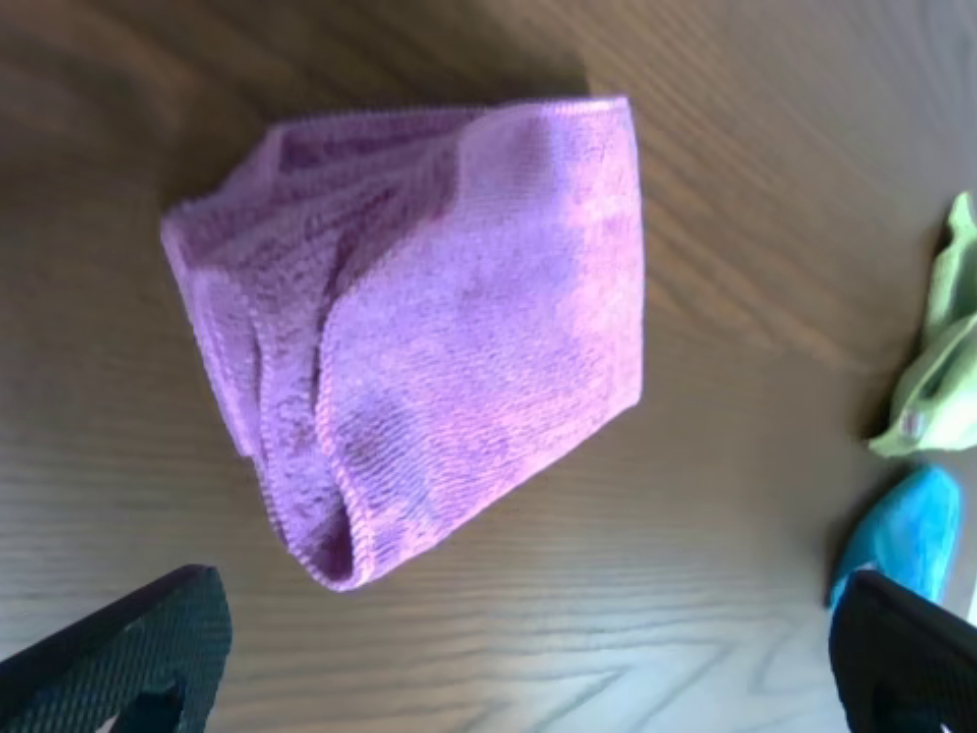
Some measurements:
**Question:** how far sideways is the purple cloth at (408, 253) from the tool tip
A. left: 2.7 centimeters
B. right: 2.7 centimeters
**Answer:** A

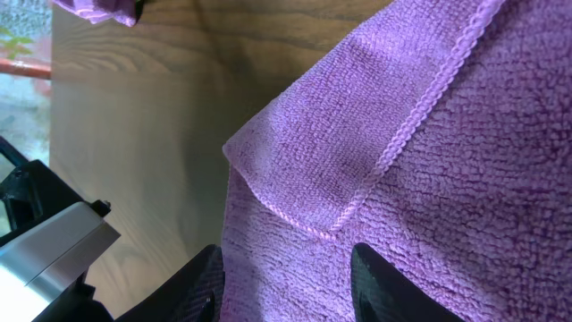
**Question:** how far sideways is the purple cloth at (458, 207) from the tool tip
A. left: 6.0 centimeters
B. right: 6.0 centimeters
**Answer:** B

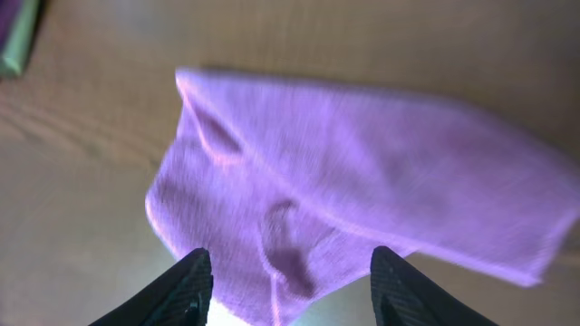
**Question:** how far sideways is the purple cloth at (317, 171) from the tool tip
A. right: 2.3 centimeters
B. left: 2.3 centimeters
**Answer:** A

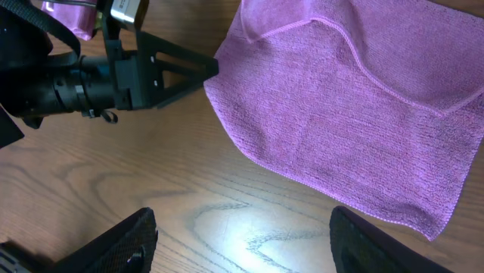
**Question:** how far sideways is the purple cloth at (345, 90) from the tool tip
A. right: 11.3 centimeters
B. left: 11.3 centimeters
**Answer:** A

